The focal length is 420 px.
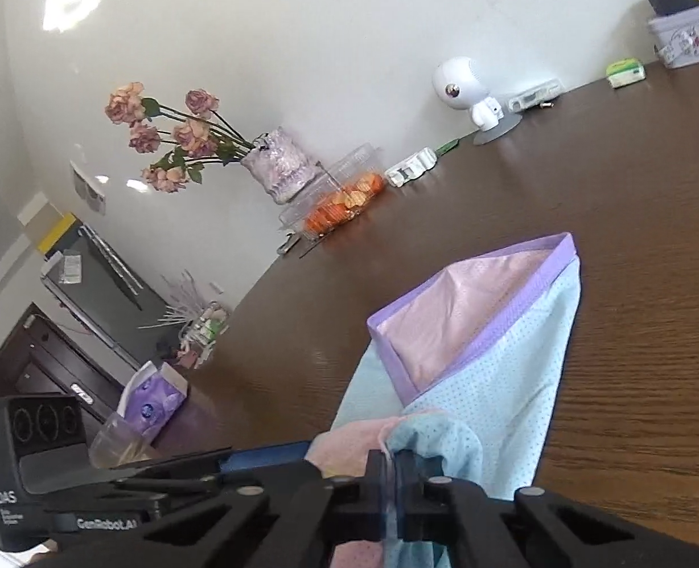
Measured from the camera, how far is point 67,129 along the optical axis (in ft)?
5.787

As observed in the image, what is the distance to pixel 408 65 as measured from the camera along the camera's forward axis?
0.680 metres

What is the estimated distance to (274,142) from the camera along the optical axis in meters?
0.922

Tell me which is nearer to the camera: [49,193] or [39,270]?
[49,193]

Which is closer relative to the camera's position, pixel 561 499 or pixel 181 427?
pixel 561 499

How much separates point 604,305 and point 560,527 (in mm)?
167

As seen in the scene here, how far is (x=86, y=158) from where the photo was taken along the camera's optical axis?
1895mm

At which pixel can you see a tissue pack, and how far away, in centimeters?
[153,403], 68.9 centimeters

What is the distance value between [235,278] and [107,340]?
5.762 feet

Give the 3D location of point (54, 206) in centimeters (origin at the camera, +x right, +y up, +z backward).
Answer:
(-276.2, 85.3, -323.5)

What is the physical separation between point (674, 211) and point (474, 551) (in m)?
0.247

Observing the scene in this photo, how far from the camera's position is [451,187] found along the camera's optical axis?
0.524 meters

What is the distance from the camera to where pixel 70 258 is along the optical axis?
2.890 m

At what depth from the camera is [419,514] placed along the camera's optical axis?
84 millimetres

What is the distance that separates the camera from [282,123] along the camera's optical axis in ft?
3.165

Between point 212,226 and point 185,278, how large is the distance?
0.879 metres

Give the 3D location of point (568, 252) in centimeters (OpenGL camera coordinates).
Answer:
(13.1, 2.3, -23.2)

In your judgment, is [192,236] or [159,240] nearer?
[192,236]
